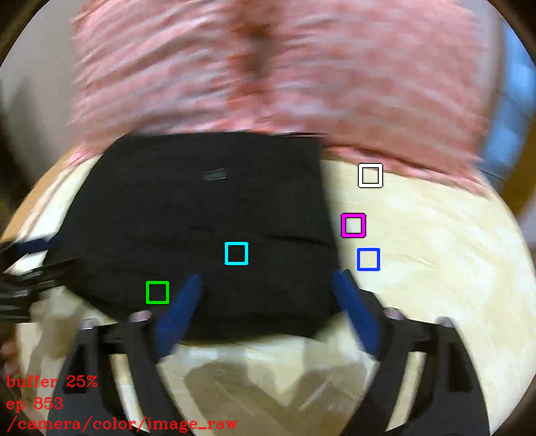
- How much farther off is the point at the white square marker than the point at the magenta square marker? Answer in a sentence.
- How much farther the point at the white square marker is than the point at the magenta square marker from the camera: 5.3 cm.
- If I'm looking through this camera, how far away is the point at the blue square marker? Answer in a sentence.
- The point at the blue square marker sits 15.4 cm from the camera.
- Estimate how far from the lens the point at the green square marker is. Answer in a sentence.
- The point at the green square marker has a depth from the camera of 9.8 cm.
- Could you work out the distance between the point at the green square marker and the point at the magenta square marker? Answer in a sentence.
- Measured in 3D, the distance from the point at the green square marker to the point at the magenta square marker is 16.6 cm.
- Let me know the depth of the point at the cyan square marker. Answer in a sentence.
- The point at the cyan square marker lies at roughly 11.3 cm from the camera.
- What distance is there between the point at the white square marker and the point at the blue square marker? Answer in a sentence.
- The distance separating the point at the white square marker and the point at the blue square marker is roughly 12.5 cm.
